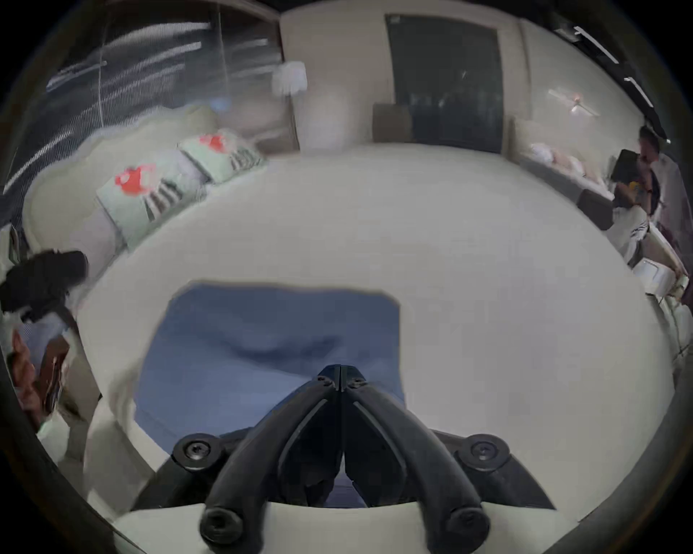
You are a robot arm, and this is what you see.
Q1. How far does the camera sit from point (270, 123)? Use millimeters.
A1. 1765

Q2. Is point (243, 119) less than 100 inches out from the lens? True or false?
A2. True.

